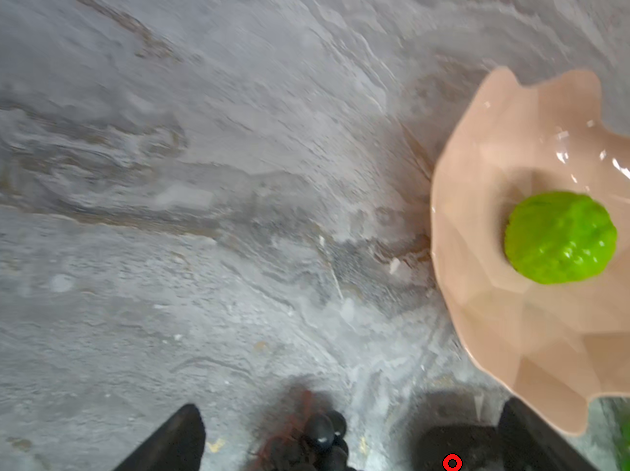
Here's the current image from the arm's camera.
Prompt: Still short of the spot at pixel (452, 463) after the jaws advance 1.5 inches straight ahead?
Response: Yes.

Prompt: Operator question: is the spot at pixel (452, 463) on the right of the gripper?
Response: Yes.

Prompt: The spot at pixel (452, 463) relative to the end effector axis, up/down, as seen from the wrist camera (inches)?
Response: Down by 5.3 inches.

